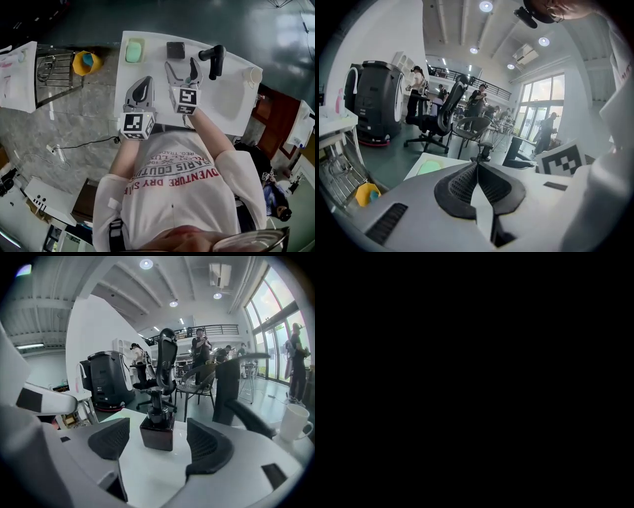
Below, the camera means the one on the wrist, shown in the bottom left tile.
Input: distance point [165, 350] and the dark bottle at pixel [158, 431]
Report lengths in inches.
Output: 33.3in
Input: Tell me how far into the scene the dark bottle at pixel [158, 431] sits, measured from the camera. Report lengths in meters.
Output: 0.125m
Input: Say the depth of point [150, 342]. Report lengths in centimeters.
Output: 663.2cm
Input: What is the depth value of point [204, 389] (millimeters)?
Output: 687mm
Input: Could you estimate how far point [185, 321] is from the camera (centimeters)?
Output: 469.0cm
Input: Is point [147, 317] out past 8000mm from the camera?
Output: No
